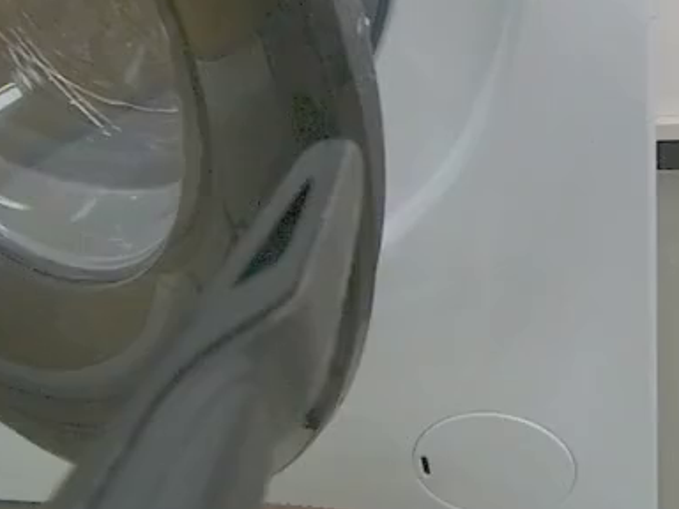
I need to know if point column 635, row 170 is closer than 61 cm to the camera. yes
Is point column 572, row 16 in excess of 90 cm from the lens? no
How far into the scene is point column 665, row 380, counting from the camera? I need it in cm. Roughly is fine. 75 cm
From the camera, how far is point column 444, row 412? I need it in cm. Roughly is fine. 60 cm
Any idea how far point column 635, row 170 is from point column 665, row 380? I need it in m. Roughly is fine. 0.37 m
